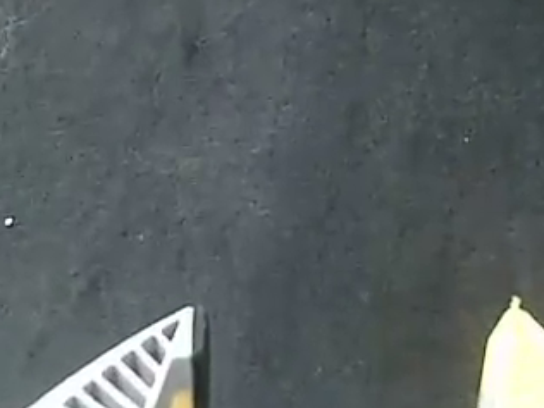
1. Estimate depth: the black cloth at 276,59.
8.2 in.
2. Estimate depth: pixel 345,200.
7.5 in.
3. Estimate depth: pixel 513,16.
7.6 in.
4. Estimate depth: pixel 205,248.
7.8 in.
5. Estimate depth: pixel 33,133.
8.8 in.
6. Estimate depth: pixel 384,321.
7.1 in.
